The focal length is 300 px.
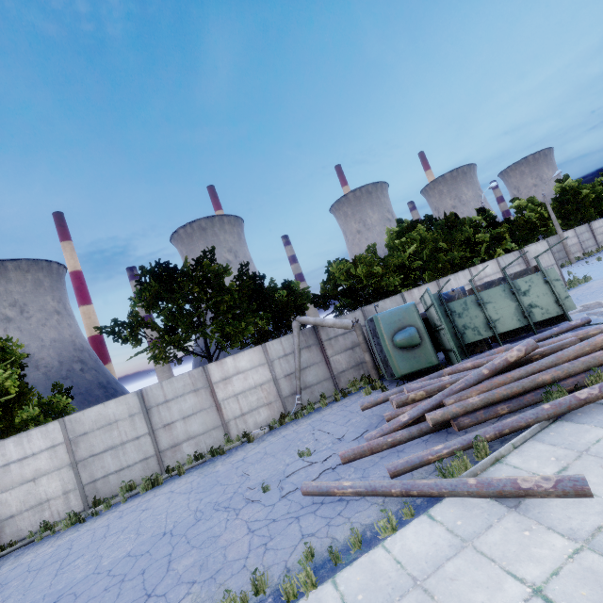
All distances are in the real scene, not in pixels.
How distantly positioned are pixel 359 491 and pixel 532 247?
23.4 m

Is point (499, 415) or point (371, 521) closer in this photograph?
point (371, 521)

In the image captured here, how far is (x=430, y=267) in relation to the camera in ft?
63.1

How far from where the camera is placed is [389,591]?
4.33 m

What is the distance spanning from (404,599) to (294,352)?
11.3 m

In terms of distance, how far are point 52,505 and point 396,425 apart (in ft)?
44.0

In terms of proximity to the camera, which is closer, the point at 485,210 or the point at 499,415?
the point at 499,415

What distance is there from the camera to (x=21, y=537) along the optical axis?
1121cm

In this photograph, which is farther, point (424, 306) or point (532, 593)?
point (424, 306)

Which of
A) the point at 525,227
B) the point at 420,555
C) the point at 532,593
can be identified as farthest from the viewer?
the point at 525,227

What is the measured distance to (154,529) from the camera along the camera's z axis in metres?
8.54

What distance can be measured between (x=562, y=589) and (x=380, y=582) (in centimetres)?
228

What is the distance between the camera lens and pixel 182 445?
13.3 meters

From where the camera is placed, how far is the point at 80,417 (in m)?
12.4

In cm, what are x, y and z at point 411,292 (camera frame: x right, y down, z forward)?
(662, -54, 1819)

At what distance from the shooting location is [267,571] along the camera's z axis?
5.21 meters

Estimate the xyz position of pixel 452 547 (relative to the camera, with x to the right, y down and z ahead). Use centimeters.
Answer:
(233, 380, 465)

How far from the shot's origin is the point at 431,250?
23359mm

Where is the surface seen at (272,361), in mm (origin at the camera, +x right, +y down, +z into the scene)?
(-1435, 2987, 15055)

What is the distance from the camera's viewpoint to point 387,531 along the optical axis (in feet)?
17.5

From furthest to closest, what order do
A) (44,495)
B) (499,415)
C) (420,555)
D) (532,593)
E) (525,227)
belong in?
(525,227) > (44,495) > (499,415) > (420,555) > (532,593)

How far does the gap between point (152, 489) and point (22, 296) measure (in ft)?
301

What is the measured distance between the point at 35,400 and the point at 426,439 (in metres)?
17.7
